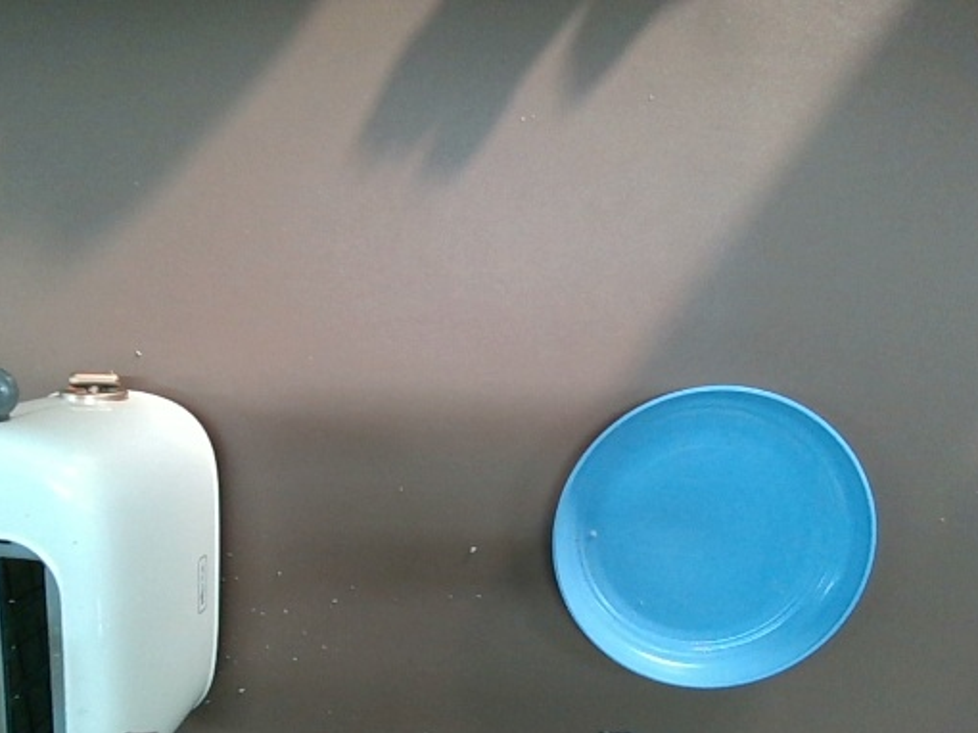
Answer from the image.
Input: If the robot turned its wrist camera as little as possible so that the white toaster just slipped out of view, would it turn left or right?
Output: right
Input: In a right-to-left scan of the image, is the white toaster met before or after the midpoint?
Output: after
